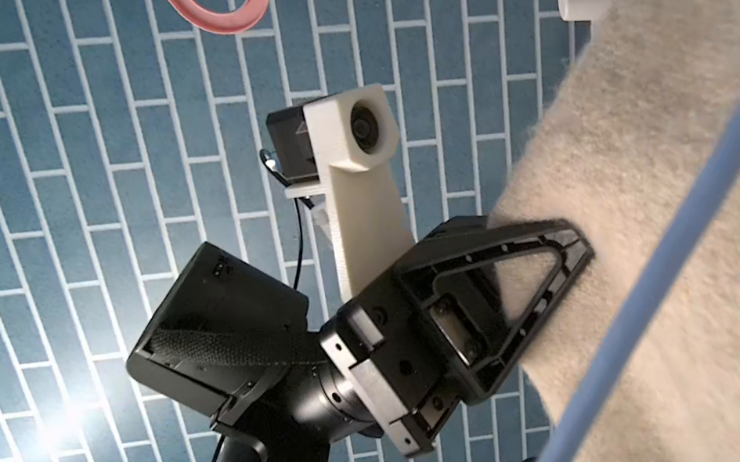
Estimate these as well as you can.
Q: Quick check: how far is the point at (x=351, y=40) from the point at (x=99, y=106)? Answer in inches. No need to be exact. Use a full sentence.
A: Going straight from the point at (x=351, y=40) to the point at (x=99, y=106) covers 11 inches.
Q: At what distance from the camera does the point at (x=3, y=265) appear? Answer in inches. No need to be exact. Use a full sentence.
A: Along the camera's viewing axis, the point at (x=3, y=265) is 29 inches out.
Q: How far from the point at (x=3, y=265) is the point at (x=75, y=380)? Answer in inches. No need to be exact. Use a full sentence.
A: Going straight from the point at (x=75, y=380) to the point at (x=3, y=265) covers 6 inches.
